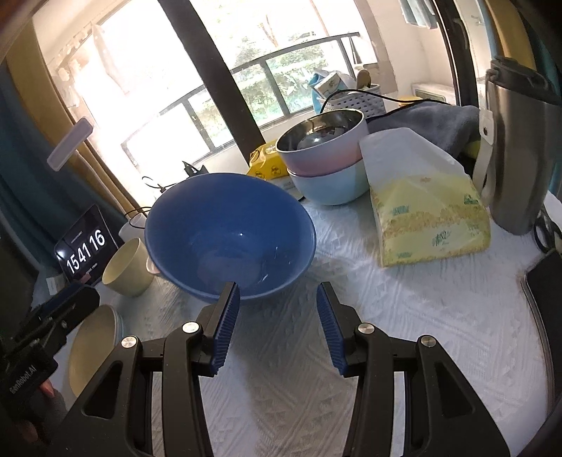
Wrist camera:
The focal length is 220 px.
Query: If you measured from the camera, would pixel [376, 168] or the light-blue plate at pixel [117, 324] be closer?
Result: pixel [376, 168]
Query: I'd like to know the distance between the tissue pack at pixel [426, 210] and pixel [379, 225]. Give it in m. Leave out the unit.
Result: 0.047
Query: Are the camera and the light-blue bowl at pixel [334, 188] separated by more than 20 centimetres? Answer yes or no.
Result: yes
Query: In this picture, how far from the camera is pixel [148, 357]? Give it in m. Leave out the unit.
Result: 0.061
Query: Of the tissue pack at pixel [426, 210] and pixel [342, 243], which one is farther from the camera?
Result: pixel [342, 243]
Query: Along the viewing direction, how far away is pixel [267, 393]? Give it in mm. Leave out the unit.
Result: 148
